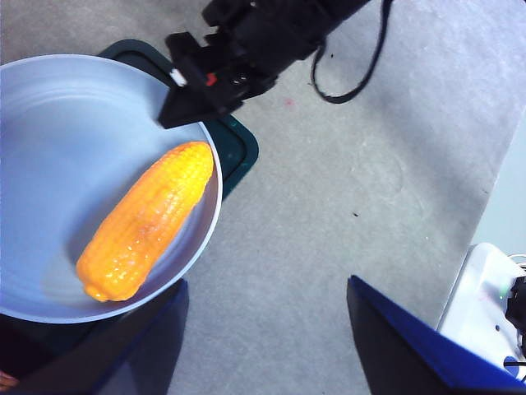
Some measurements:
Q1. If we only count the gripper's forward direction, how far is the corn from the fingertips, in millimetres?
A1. 124

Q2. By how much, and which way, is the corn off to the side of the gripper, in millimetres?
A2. left by 90

